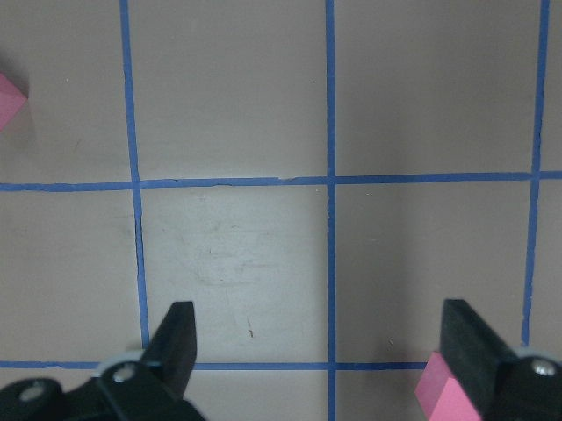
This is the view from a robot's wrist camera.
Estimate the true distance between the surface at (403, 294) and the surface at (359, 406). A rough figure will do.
about 158 mm
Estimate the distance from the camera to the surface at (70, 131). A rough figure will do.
about 493 mm
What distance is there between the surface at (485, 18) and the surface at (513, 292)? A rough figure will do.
about 322 mm
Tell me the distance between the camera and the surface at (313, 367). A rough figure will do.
about 519 mm
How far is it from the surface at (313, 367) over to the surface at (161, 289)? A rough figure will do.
about 216 mm
